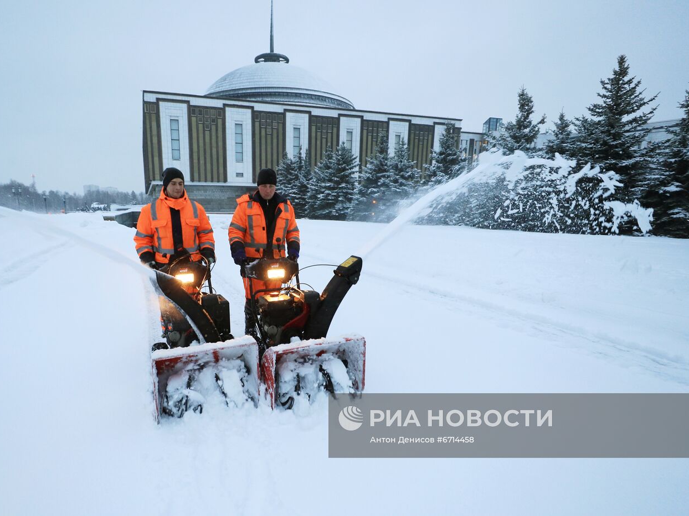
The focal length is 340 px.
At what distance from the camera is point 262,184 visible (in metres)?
3.75

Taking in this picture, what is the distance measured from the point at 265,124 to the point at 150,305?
4158 centimetres

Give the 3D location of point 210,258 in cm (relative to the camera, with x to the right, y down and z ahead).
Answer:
(-155, 1, 382)

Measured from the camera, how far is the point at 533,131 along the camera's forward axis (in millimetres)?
20758

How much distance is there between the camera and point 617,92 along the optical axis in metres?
12.9

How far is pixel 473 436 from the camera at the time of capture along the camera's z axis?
2623 mm

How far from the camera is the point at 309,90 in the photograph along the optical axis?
52964 mm

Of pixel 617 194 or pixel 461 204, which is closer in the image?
pixel 617 194

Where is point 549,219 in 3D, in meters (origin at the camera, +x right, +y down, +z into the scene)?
(6.29, -1.18, 10.82)

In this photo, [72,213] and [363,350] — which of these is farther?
[72,213]

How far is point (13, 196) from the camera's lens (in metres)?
2.86

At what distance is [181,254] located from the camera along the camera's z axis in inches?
146

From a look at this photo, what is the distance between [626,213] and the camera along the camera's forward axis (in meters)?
10.1

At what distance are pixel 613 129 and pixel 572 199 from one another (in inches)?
159

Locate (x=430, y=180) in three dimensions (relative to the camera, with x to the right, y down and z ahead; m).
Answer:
(5.25, -4.80, 21.31)

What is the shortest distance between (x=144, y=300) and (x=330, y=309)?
440 cm

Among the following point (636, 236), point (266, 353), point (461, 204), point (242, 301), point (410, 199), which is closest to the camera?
point (266, 353)

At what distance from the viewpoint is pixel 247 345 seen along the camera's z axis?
2.61 metres

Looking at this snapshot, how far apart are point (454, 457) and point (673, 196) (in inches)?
553

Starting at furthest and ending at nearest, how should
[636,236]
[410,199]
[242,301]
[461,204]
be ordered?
[410,199] > [461,204] > [636,236] > [242,301]

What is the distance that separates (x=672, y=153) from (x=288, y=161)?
90.7 feet

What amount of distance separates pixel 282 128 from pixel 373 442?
45.2 meters

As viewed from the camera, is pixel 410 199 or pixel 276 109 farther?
pixel 276 109
